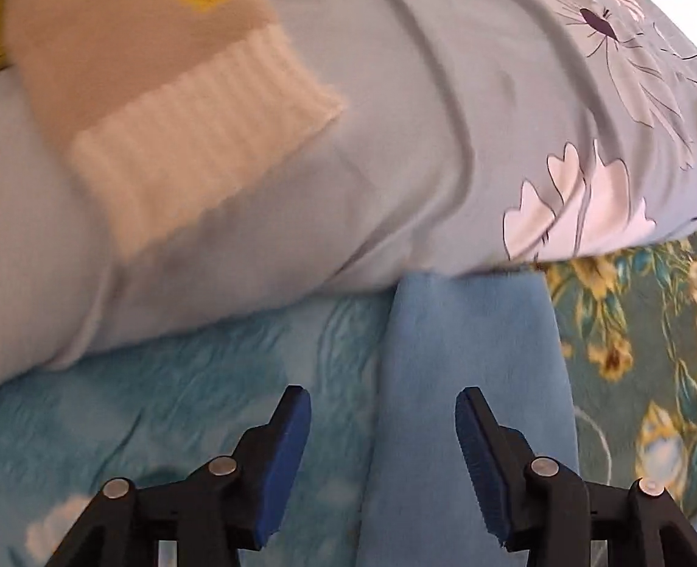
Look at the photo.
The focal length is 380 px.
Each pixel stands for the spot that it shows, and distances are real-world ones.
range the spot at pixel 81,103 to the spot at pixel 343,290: 11 cm
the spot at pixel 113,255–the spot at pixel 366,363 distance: 10 cm
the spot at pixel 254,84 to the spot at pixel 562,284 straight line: 16 cm
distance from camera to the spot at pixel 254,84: 9 cm
